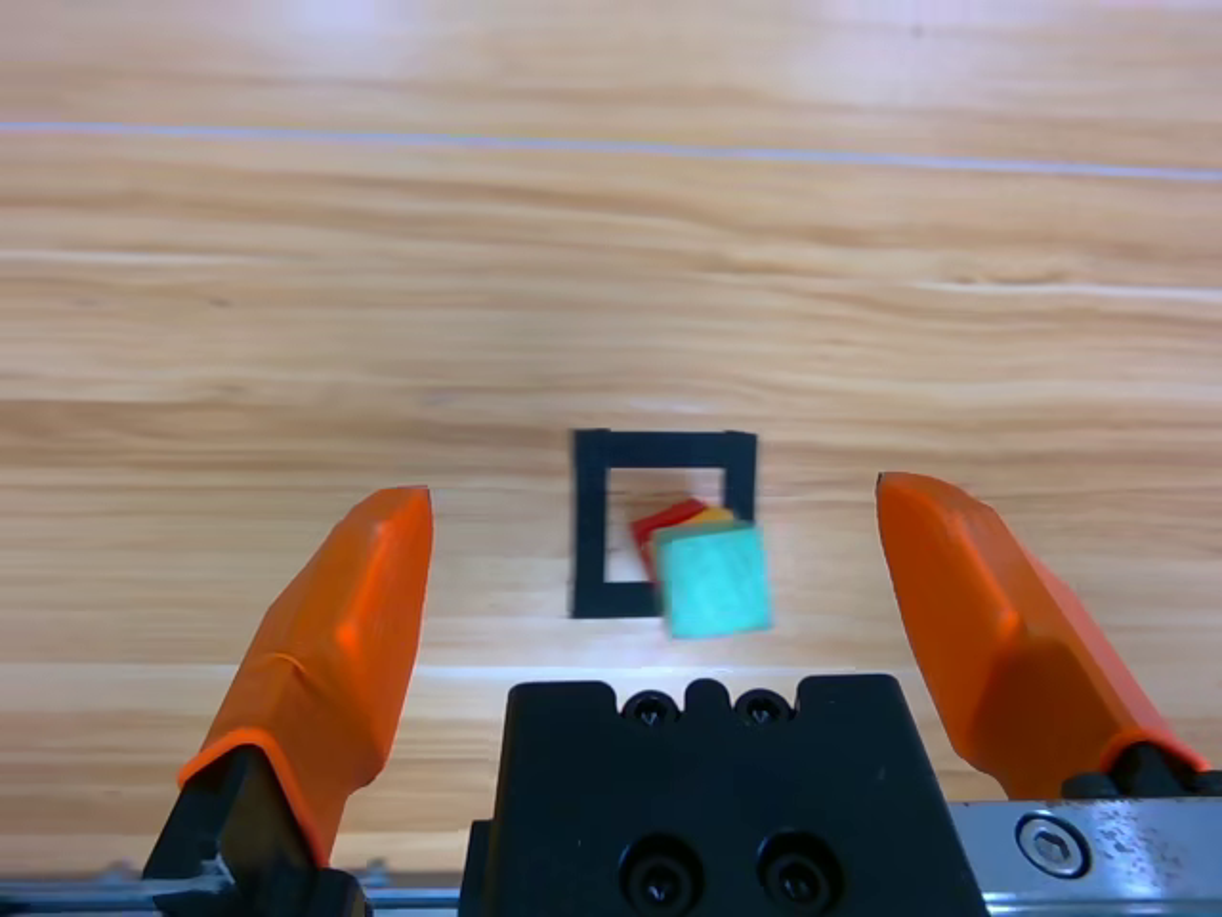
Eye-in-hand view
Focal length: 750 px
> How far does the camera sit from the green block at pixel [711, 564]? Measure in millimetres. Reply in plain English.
It's about 324mm away.
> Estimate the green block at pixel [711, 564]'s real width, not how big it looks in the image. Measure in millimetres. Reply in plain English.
Maybe 46mm.
